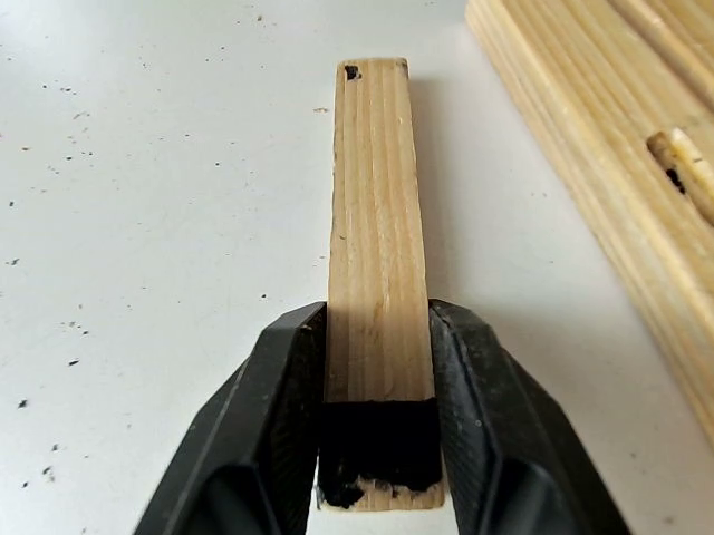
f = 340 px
**Question:** Next: the short crossbar near (376,223) or the surface at (445,461), which is closer to the camera?
**Answer:** The surface at (445,461)

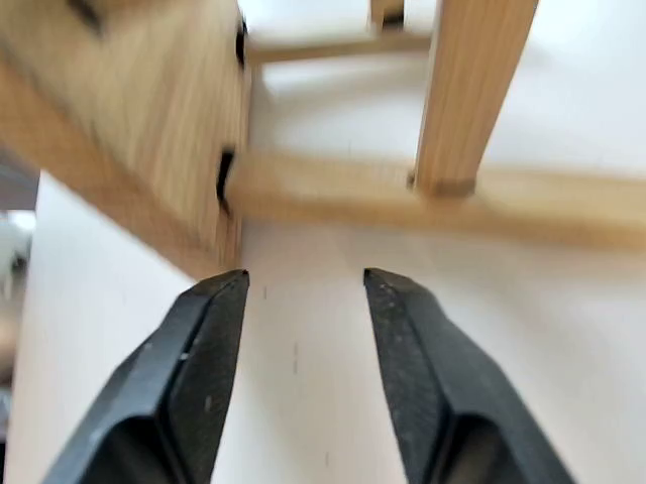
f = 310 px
**Question:** Next: the leg near (469,91) or the surface at (388,16), which is closer to the camera?
**Answer:** The leg near (469,91)

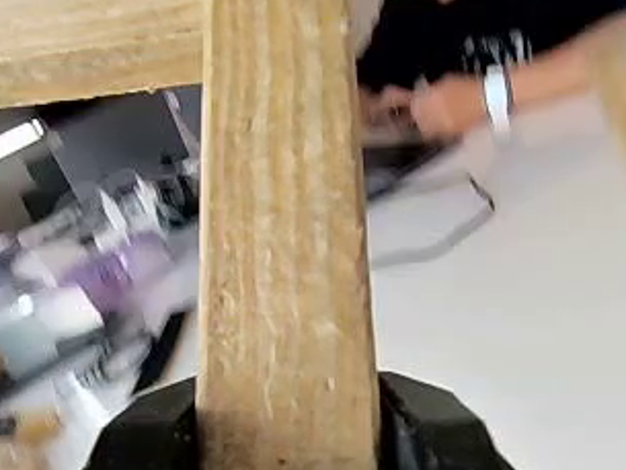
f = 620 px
**Question:** Next: the surface at (48,91) or the surface at (308,446), which is closer to the camera?
**Answer:** The surface at (308,446)

